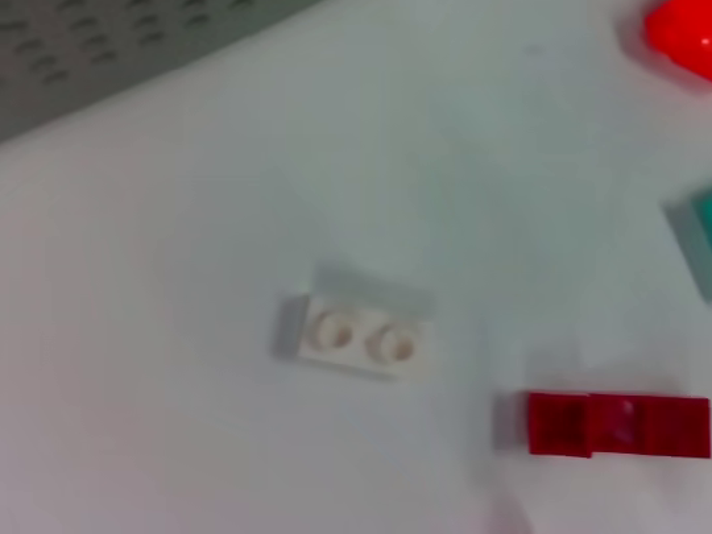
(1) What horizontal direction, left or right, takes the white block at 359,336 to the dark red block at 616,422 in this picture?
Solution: right
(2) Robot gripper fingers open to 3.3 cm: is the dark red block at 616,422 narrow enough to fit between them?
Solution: yes
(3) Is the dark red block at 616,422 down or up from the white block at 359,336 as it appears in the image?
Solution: down
